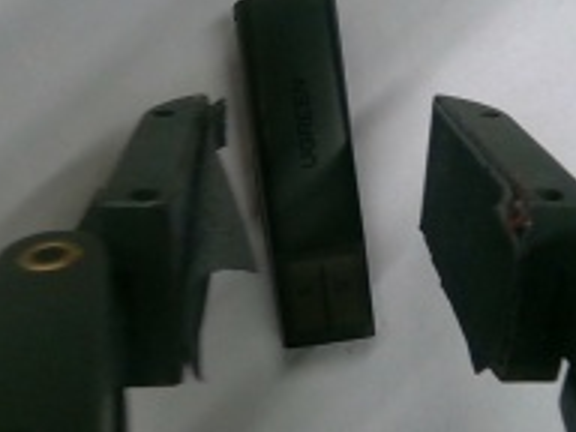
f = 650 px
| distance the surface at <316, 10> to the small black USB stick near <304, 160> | 1.0 in |
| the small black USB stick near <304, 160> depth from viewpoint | 4.4 in |
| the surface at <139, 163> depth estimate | 3.4 in |
